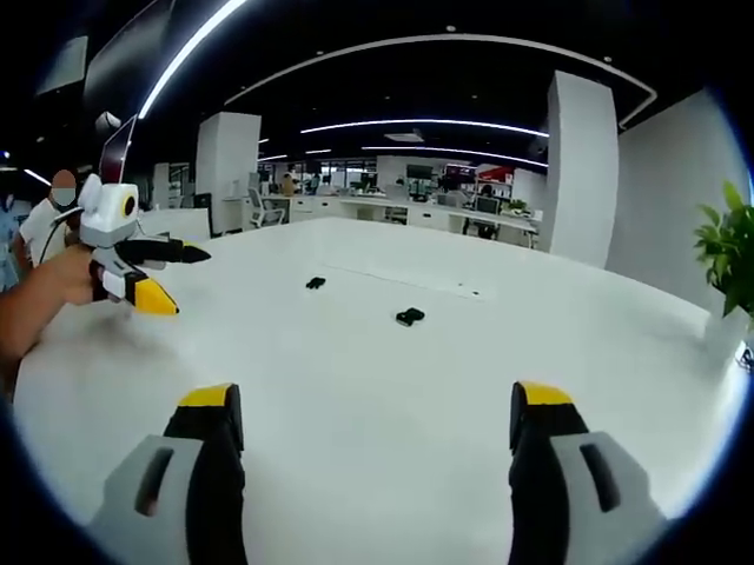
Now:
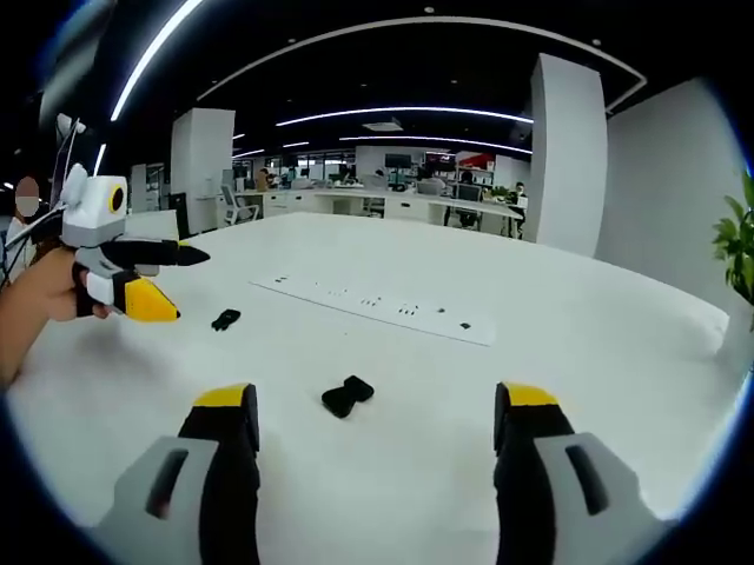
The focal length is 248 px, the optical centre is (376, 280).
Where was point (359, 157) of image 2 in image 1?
[381, 166]
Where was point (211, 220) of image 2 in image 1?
[236, 221]
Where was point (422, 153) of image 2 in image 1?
[443, 165]
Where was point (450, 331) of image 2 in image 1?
[466, 296]
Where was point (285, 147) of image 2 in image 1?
[308, 154]
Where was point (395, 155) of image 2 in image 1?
[416, 166]
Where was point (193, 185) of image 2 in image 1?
[219, 186]
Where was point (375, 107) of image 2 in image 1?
[397, 119]
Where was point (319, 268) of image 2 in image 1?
[371, 258]
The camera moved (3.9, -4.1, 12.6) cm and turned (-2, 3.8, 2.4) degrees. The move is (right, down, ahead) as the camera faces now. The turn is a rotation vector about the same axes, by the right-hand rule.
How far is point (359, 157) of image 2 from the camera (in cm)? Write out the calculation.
Match in image 1: (381, 166)
Lens distortion: too large to triangulate
Estimated depth ≈ 465.5 cm
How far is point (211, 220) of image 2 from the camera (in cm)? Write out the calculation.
Match in image 1: (236, 221)
Lens distortion: too large to triangulate
Estimated depth ≈ 367.7 cm
